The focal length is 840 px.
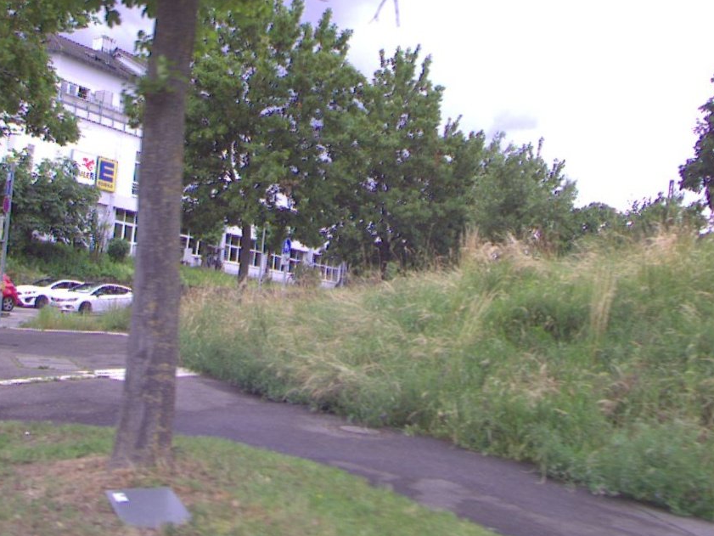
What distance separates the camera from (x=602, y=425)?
8.36 meters

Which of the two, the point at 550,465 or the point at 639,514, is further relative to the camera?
the point at 550,465

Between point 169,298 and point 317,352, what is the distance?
24.5 ft

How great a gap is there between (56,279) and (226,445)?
39.3 metres

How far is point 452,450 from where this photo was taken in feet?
28.5

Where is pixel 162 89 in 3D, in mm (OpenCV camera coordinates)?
(-1312, -1150, 5620)

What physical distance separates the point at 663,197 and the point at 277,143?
4970 centimetres

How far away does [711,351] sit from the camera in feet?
32.9

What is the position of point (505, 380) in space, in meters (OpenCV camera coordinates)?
(1.78, 1.32, 10.24)

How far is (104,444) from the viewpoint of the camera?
21.5 ft

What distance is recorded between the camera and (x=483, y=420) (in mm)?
9054

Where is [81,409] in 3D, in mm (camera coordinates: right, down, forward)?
(-2927, 1449, 8627)

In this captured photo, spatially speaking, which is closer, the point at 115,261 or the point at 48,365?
the point at 48,365

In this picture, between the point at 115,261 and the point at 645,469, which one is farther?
the point at 115,261

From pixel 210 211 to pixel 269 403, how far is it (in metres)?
22.0

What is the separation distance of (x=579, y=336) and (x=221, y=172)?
18455mm

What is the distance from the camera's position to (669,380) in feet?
31.7

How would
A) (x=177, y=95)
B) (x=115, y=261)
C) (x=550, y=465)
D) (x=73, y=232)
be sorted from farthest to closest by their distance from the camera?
1. (x=115, y=261)
2. (x=73, y=232)
3. (x=550, y=465)
4. (x=177, y=95)

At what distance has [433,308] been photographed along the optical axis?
44.0ft

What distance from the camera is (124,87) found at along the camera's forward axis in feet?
18.0

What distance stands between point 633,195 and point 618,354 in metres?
66.2

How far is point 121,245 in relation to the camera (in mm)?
49765

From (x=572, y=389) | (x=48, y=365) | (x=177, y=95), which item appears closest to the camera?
(x=177, y=95)
